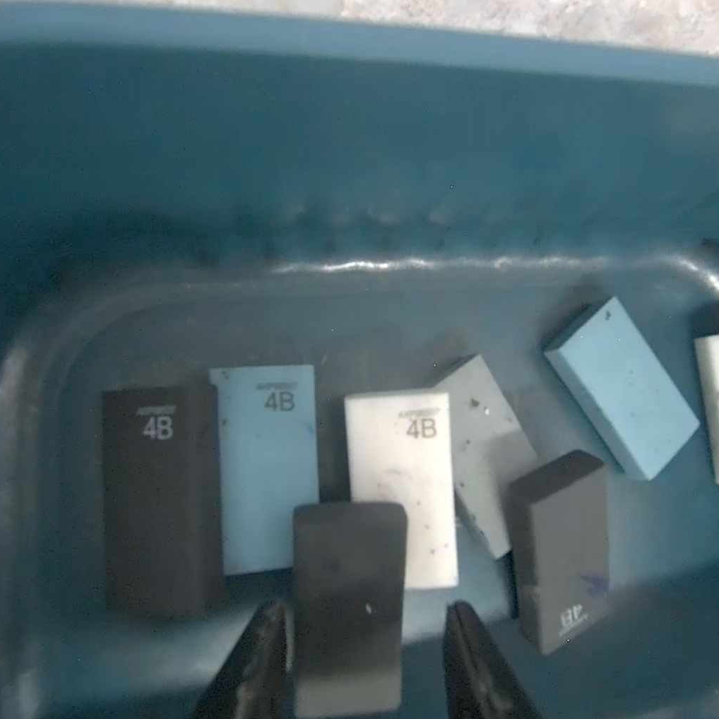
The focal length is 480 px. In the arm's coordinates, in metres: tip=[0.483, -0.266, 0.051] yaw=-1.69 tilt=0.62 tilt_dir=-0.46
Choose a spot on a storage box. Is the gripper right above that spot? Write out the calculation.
Storage box: at (360, 140)
Spot straight below the gripper: (360, 604)
Gap right in the image ≈ -0.007 m
Gap up in the image ≈ 0.083 m
Image right, in the arm's axes = (cos(yaw), sin(yaw)) = (cos(-1.69), sin(-1.69)) = (-0.119, -0.993)
Image up, in the arm's axes = (-sin(yaw), cos(yaw)) = (0.993, -0.119)
Move = gap right × image right + gap up × image up = -0.007 × (-0.119, -0.993) + 0.083 × (0.993, -0.119) = (0.083, -0.003) m
Goal = tip + move = (0.483, -0.266) + (0.083, -0.003) = (0.566, -0.269) m
Length of the move = √(0.083² + (-0.003)²) = 0.083 m
Lined up (within 0.02 m)? 0.083 ≥ 0.02, so no
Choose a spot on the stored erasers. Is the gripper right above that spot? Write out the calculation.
Stored erasers: at (403, 485)
Spot straight below the gripper: (360, 604)
Gap right in the image ≈ 0.010 m
Gap up in the image ≈ 0.022 m
Image right, in the arm's axes = (cos(yaw), sin(yaw)) = (cos(-1.69), sin(-1.69)) = (-0.119, -0.993)
Image up, in the arm's axes = (-sin(yaw), cos(yaw)) = (0.993, -0.119)
Move = gap right × image right + gap up × image up = 0.010 × (-0.119, -0.993) + 0.022 × (0.993, -0.119) = (0.021, -0.013) m
Goal = tip + move = (0.483, -0.266) + (0.021, -0.013) = (0.504, -0.279) m
Length of the move = √(0.021² + (-0.013)²) = 0.025 m
Lined up (within 0.02 m)? 0.025 ≥ 0.02, so no
